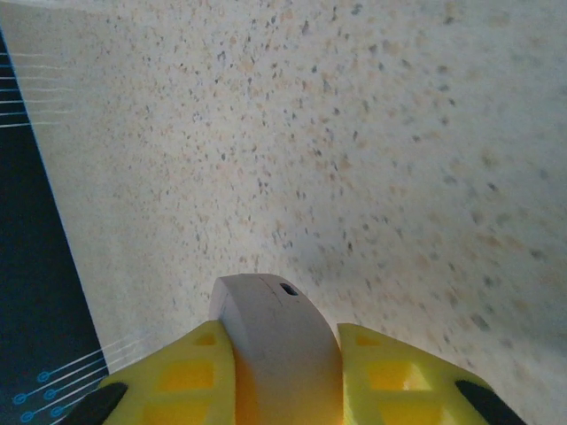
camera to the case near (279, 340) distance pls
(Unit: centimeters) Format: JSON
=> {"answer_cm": 7.8}
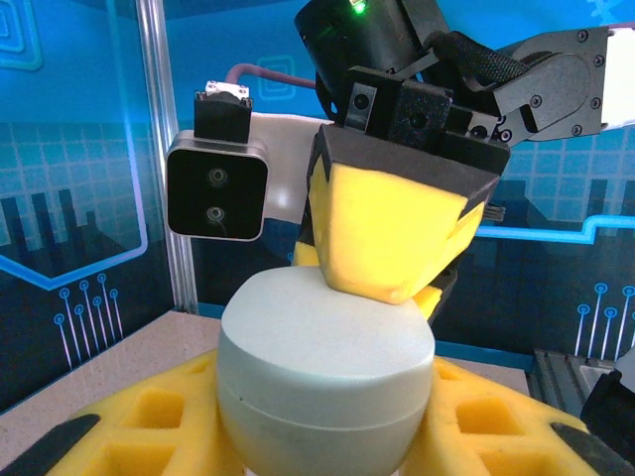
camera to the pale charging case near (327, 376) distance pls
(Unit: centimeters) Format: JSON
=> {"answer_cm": 5.4}
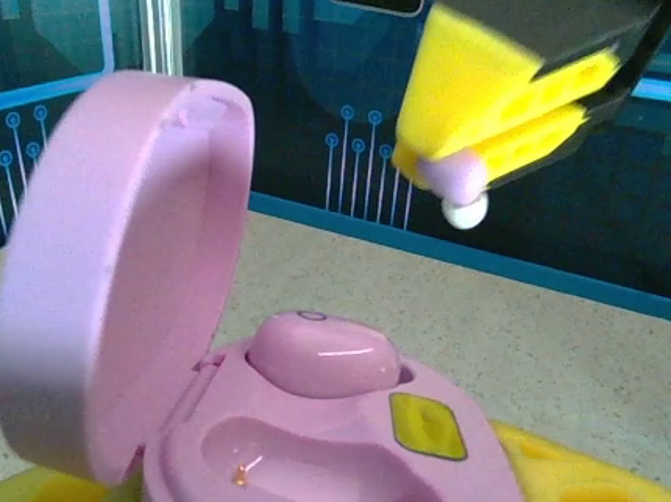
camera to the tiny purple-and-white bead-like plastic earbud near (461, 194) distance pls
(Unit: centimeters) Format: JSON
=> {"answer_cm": 17.4}
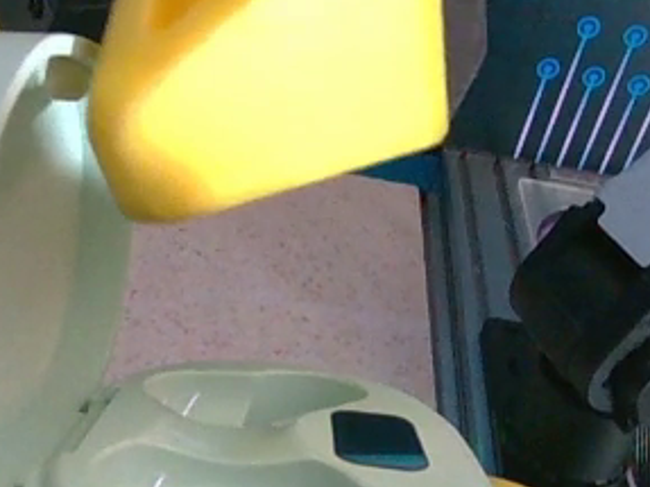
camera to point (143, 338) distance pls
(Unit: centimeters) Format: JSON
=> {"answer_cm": 51.5}
